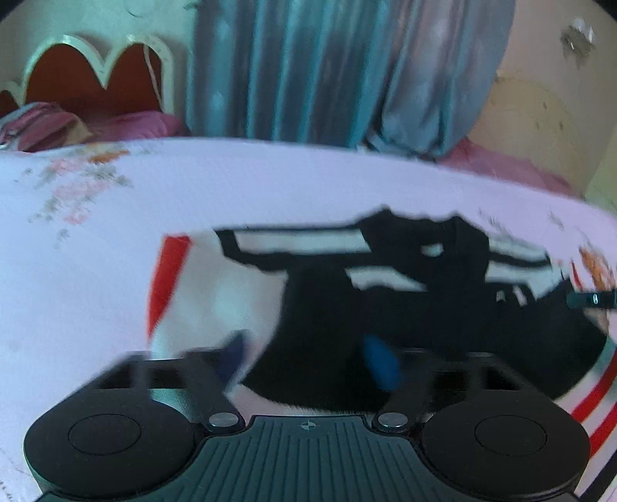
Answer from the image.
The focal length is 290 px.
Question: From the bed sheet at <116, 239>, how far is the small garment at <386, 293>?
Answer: 0.222 metres.

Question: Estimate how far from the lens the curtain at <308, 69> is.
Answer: 1.064 metres.

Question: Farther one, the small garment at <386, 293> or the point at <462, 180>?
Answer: The point at <462, 180>.

